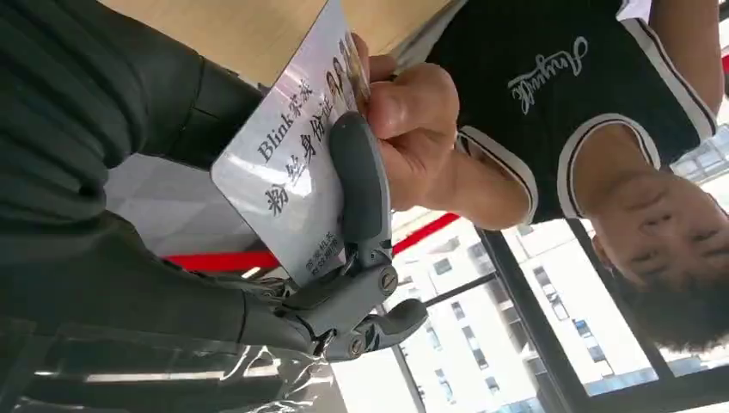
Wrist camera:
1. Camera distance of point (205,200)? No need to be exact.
2.41 meters
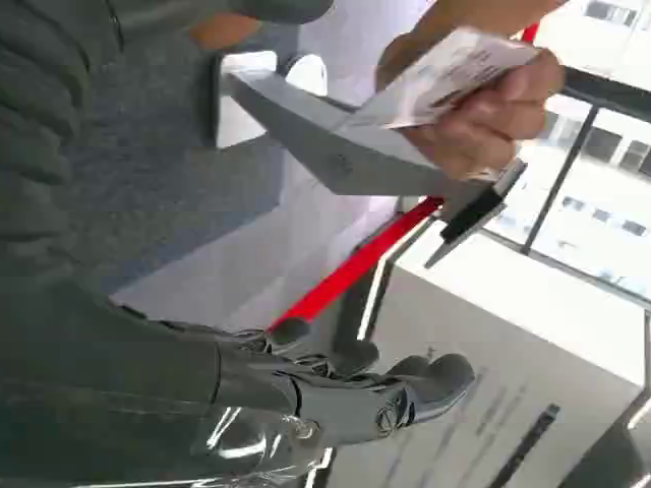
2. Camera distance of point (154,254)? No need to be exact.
1.64 meters
